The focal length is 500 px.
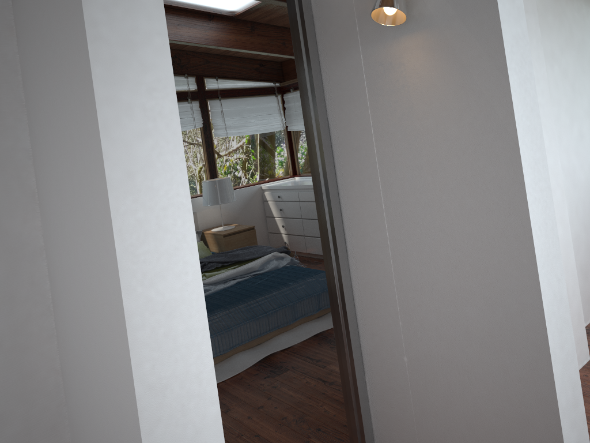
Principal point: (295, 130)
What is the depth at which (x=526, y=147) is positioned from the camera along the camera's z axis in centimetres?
147

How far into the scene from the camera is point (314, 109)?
2.03 metres

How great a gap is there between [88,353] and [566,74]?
337 centimetres

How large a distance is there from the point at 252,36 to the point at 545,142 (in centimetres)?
333

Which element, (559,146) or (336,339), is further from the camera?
(559,146)

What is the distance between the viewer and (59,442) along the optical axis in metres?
1.28

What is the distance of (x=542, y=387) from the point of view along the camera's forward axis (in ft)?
4.79

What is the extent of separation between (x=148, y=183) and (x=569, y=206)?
3.09m

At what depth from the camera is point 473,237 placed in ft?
5.20

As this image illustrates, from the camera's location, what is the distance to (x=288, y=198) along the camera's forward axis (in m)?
6.23

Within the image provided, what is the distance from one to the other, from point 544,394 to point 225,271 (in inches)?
132

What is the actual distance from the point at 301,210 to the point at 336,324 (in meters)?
4.02

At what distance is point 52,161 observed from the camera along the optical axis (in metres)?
1.16

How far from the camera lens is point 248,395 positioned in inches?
115

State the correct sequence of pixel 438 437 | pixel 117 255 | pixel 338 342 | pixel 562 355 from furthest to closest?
1. pixel 338 342
2. pixel 438 437
3. pixel 562 355
4. pixel 117 255

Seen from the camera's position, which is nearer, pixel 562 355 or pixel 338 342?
pixel 562 355

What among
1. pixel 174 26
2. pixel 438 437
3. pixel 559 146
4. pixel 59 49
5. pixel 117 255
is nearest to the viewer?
pixel 117 255

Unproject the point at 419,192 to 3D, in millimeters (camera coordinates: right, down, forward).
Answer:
(429, 214, 1730)

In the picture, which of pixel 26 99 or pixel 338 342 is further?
pixel 338 342

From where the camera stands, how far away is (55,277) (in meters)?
1.25

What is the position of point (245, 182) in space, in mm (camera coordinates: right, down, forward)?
(-662, 695, 6681)

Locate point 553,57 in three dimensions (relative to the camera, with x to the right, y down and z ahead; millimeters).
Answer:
(1698, -478, 3303)

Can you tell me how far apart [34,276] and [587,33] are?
12.7 ft
